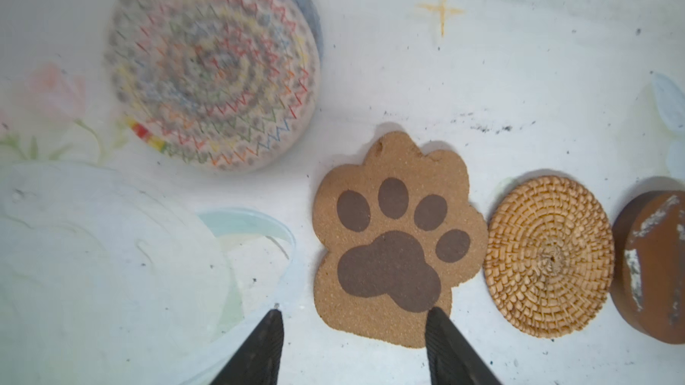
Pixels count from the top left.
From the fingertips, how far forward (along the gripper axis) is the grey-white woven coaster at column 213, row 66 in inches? approx. 3.6 in
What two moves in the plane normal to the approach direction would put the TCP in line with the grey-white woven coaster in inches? 3.0 in left, then 3.0 in up
